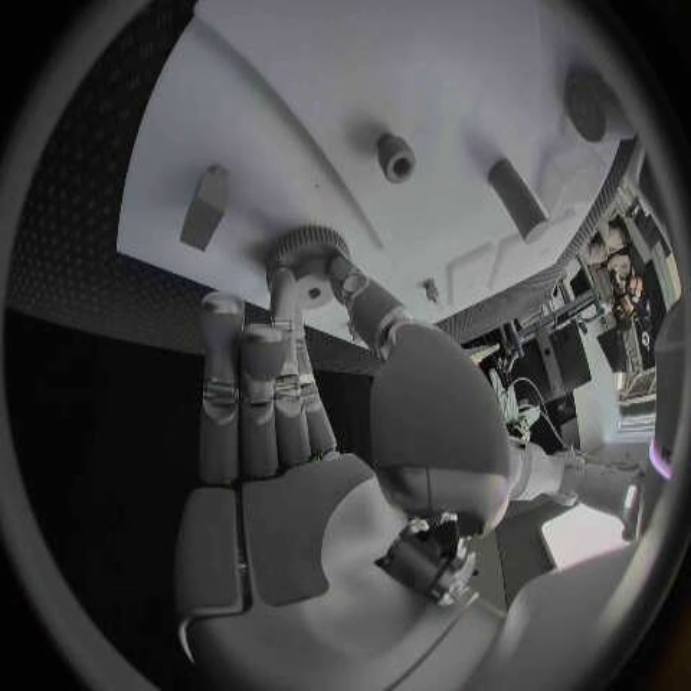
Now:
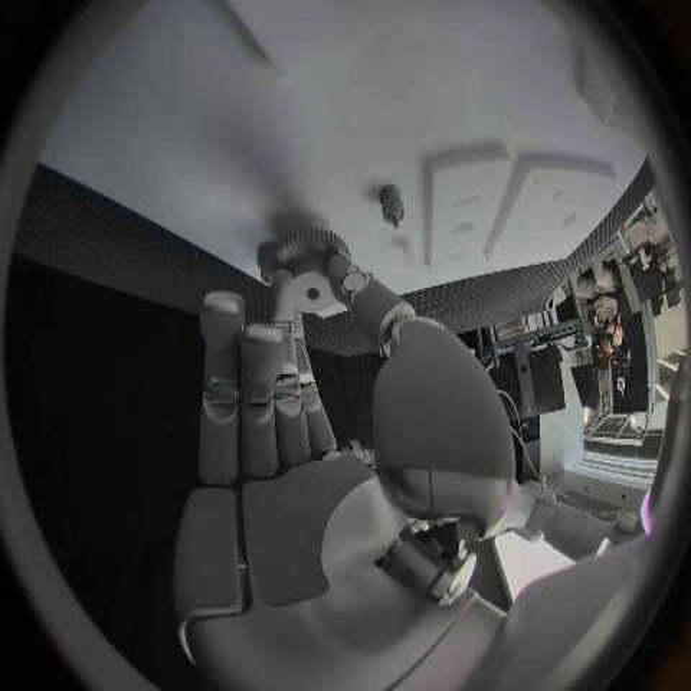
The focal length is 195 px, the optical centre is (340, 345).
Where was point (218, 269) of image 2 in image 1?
[313, 334]
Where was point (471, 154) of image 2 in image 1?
[474, 253]
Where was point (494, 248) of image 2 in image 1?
[495, 281]
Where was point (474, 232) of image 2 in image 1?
[479, 280]
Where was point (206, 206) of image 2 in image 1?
[325, 304]
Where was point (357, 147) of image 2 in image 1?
[416, 268]
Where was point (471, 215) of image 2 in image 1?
[476, 275]
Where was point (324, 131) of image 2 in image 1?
[401, 266]
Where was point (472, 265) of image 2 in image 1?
[482, 294]
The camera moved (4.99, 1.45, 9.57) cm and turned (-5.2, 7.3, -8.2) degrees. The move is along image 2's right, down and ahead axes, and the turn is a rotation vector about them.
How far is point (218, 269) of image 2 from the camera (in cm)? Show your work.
Same point in image 1: (313, 334)
Lens distortion: too large to triangulate
Depth by eye ≈ 15.6 cm
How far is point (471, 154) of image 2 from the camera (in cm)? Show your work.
Same point in image 1: (474, 253)
Lens distortion: too large to triangulate
Depth by eye ≈ 7.2 cm
